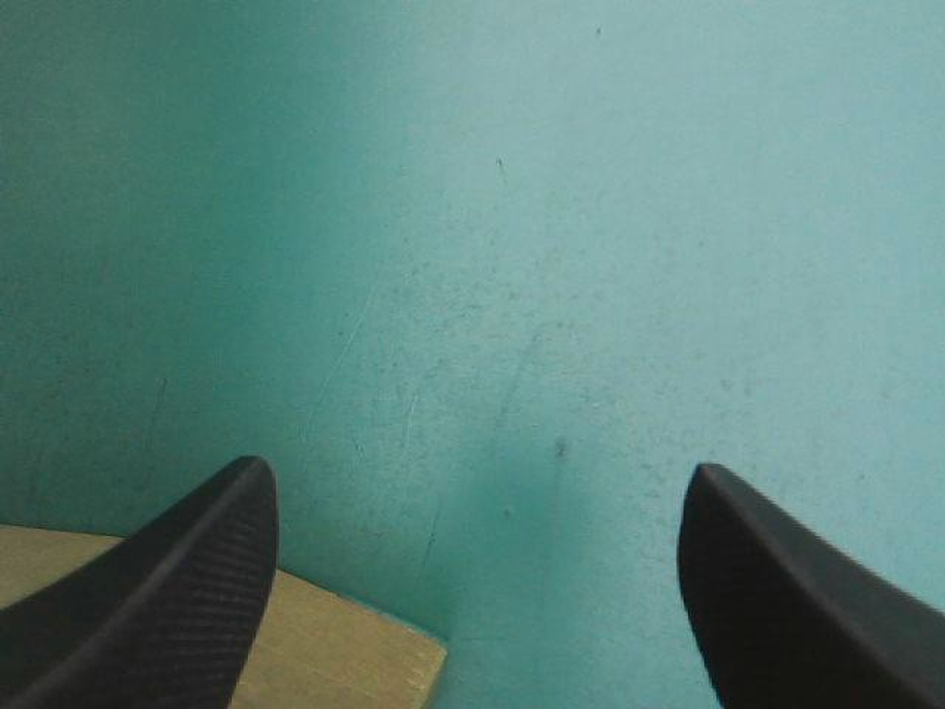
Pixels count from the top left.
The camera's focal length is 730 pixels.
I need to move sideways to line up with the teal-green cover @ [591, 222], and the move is 2 inches right.
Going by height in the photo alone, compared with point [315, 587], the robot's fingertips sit higher.
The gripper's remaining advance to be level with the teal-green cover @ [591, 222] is 10 inches.
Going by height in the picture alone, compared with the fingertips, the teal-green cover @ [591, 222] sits higher.
